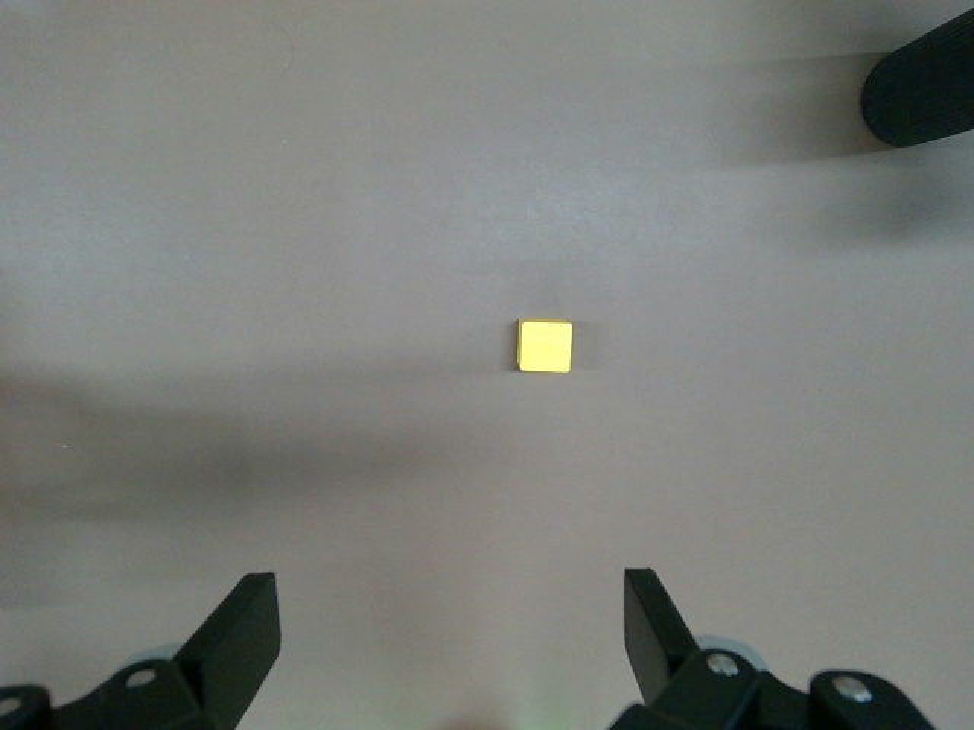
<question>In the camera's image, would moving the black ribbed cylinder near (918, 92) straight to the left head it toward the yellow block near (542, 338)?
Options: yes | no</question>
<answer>yes</answer>
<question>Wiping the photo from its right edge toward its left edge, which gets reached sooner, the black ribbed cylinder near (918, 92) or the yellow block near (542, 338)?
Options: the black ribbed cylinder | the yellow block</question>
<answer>the black ribbed cylinder</answer>
